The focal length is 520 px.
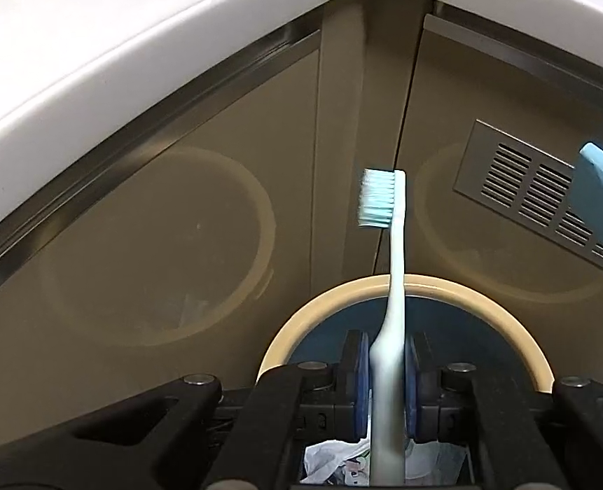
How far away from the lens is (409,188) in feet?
1.646

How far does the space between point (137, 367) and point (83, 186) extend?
16.4cm

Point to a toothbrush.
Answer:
(394, 315)

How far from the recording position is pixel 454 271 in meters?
0.537

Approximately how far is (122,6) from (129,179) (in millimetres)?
90

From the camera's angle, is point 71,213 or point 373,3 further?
point 373,3

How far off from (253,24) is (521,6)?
17.4 centimetres

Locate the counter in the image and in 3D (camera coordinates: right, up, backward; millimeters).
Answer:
(193,29), at (-55, 102, -236)

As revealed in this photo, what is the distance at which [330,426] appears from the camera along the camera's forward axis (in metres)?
0.098

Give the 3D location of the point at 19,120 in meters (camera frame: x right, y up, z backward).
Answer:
(-0.112, 0.046, -0.180)

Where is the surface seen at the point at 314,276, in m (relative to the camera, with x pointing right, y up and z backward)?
(0.014, -0.035, -0.587)

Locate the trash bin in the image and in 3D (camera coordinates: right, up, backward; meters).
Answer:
[333, 309], at (0.031, -0.064, -0.526)

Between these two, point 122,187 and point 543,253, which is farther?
point 543,253

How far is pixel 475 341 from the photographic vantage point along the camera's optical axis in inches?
21.15

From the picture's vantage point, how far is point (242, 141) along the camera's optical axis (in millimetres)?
342

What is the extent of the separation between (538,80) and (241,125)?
215 mm

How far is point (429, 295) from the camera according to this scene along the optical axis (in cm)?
52.5

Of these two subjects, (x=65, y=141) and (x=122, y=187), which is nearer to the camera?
(x=65, y=141)

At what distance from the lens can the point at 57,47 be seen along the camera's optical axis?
0.212 metres

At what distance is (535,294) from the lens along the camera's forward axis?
483 mm
